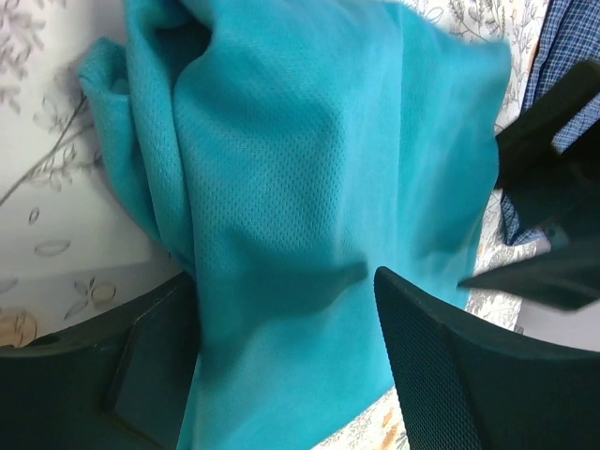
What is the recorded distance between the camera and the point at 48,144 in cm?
10.3

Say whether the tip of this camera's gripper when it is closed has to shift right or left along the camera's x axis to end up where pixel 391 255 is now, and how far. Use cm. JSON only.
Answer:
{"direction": "right", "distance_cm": 4.9}

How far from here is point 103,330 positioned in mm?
80

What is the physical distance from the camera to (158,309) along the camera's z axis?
96mm

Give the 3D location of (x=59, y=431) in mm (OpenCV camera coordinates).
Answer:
(-39, 34, 60)

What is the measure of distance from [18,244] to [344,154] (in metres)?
0.099

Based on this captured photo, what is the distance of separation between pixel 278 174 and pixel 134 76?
46 mm

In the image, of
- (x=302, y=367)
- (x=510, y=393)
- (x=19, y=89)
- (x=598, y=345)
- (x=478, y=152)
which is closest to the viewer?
(x=510, y=393)

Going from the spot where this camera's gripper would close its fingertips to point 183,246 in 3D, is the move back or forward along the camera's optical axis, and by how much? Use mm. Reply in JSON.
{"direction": "back", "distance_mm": 36}

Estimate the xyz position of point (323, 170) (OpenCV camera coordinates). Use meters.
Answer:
(0.009, -0.017, 0.111)

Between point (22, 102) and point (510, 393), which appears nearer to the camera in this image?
point (510, 393)

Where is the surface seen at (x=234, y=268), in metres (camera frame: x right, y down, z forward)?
(-0.018, 0.012, 0.114)

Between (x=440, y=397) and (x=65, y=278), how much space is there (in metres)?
0.113

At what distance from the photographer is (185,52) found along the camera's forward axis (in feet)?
0.350

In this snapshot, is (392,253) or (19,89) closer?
(19,89)

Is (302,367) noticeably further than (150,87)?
Yes

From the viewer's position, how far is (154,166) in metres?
0.100

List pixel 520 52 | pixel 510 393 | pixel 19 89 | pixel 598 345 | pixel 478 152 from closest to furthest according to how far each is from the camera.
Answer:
pixel 510 393 → pixel 19 89 → pixel 478 152 → pixel 520 52 → pixel 598 345

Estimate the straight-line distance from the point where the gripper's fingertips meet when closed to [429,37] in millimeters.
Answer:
127

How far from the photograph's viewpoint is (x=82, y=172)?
4.36 inches

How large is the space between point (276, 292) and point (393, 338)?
4.1cm

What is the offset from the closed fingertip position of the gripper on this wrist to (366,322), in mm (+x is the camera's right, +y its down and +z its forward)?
(34, 23, 12)

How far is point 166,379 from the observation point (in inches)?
3.99

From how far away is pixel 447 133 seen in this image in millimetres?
209

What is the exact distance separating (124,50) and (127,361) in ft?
0.282

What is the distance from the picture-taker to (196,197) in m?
0.103

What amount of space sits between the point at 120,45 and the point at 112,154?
0.108 feet
